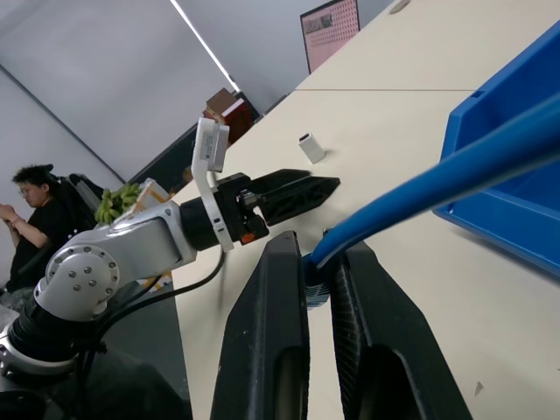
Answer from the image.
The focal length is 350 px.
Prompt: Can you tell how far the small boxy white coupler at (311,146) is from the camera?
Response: 16.3 inches

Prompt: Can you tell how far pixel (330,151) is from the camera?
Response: 16.8 inches

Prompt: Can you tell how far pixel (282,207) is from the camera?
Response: 11.8 inches

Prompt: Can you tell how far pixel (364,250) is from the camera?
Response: 3.1 inches

